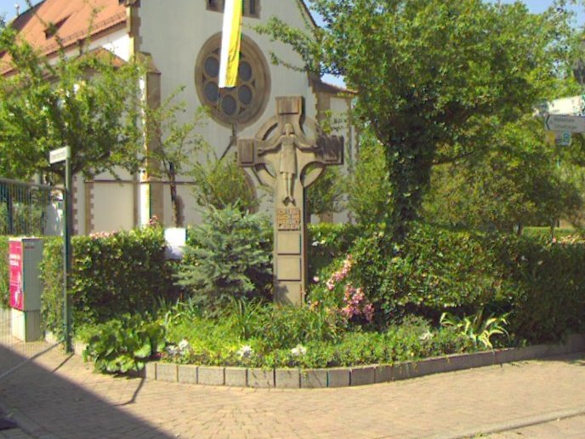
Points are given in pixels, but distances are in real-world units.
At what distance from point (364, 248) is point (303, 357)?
8.13 ft

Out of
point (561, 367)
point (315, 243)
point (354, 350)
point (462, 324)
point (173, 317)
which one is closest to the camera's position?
point (354, 350)

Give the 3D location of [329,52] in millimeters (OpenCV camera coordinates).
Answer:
(403, -1834, 9718)

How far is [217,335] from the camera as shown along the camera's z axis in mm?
9536

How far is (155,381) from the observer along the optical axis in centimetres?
828

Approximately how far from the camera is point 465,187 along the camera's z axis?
24.2m

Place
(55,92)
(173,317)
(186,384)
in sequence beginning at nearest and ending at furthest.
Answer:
(186,384), (173,317), (55,92)

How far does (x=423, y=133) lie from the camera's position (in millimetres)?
10633

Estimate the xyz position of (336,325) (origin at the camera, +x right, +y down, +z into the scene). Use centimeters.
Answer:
(50, 120, 993)

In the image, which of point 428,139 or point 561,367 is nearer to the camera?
point 561,367

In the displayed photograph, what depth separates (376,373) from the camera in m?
8.66

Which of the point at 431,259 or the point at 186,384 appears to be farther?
the point at 431,259

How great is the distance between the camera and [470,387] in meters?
8.24

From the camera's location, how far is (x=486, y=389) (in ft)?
27.1

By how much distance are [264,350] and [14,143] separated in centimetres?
796

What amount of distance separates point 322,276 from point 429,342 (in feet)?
5.44

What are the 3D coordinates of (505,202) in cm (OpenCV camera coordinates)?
(589, -45, 2418)

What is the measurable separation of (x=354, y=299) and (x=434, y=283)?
984 millimetres

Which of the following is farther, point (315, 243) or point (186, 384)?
point (315, 243)

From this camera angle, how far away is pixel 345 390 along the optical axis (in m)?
7.94

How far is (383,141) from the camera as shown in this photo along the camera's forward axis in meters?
10.5

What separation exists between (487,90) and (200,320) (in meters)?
4.28

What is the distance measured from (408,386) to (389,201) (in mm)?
2949
